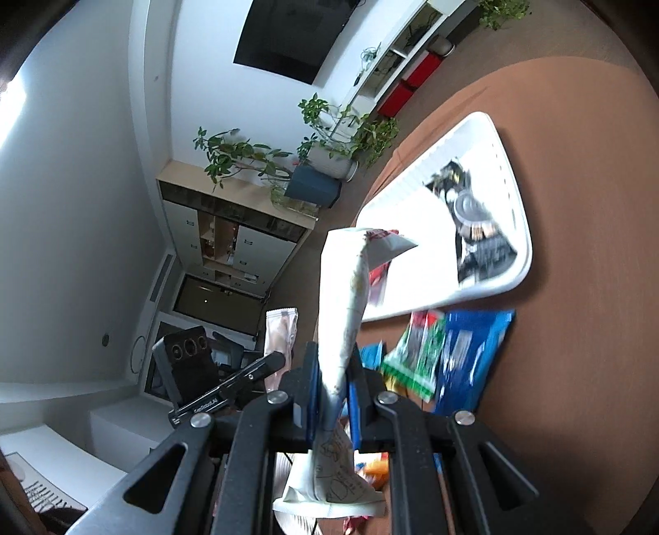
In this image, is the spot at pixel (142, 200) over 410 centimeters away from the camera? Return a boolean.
false

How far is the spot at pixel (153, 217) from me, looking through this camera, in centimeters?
307

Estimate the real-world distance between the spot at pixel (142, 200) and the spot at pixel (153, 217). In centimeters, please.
56

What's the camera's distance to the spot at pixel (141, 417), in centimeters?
264

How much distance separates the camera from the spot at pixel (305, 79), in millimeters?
1604

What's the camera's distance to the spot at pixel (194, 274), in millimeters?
4704

